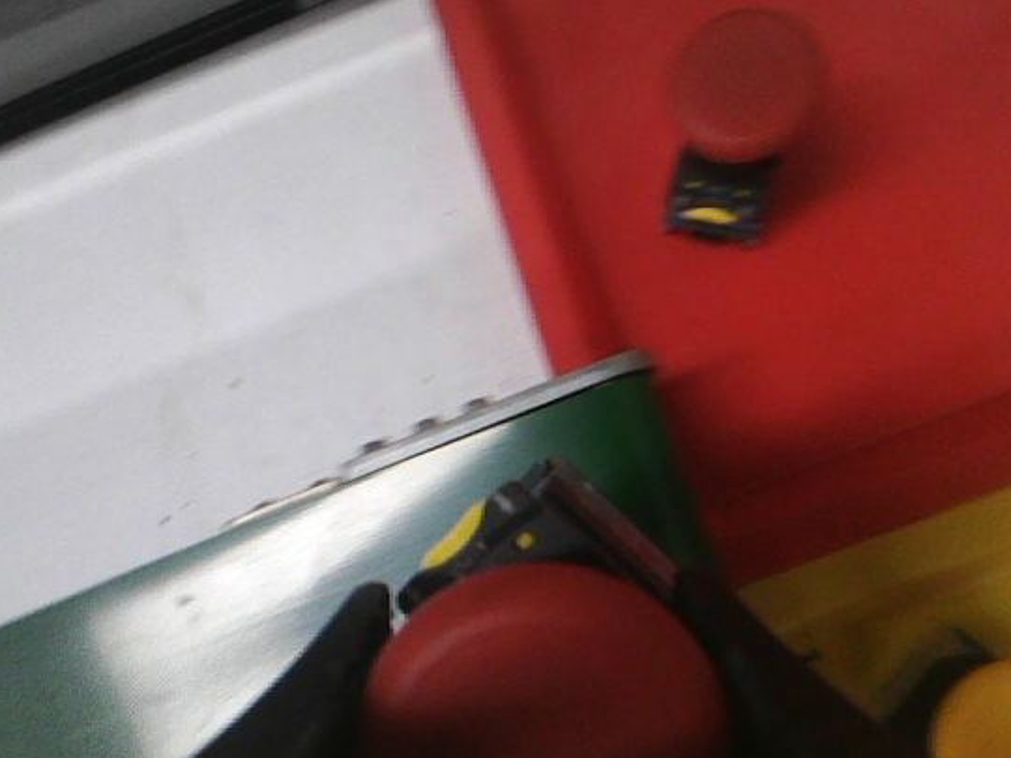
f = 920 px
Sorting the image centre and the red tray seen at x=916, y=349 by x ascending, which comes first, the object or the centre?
the centre
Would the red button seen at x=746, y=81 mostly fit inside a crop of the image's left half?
no
